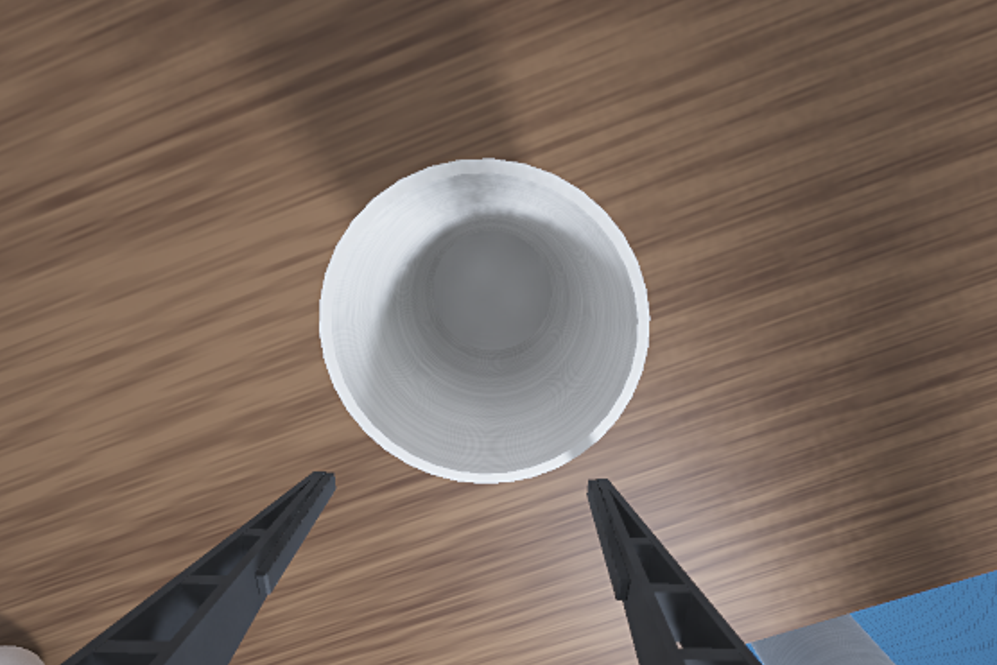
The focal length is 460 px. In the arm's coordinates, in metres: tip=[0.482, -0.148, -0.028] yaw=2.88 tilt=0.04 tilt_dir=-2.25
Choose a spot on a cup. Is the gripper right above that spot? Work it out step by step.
Cup: at (485, 321)
Going straight down, the gripper lands at: (463, 479)
Gap right in the image ≈ 0.003 m
Gap up in the image ≈ 0.028 m
Image right, in the arm's axes = (cos(yaw), sin(yaw)) = (cos(2.88), sin(2.88)) = (-0.966, 0.259)
Image up, in the arm's axes = (-sin(yaw), cos(yaw)) = (-0.259, -0.966)
Move = gap right × image right + gap up × image up = 0.003 × (-0.966, 0.259) + 0.028 × (-0.259, -0.966) = (-0.010, -0.026) m
Target = tip + move = (0.482, -0.148) + (-0.010, -0.026) = (0.472, -0.174) m
Length of the move = √((-0.010)² + (-0.026)²) = 0.028 m
Lined up (within 0.02 m)? 0.028 ≥ 0.02, so no
